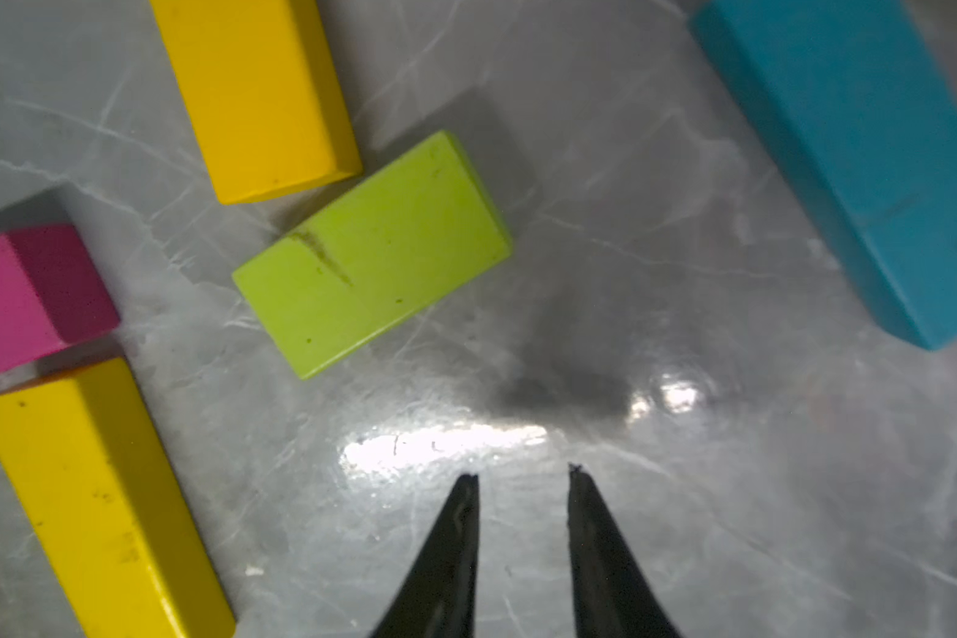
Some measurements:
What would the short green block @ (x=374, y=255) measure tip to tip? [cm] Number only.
6.1
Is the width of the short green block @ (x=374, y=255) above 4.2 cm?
no
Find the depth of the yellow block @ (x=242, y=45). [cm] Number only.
8.7
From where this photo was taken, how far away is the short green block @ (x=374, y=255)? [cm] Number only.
9.4
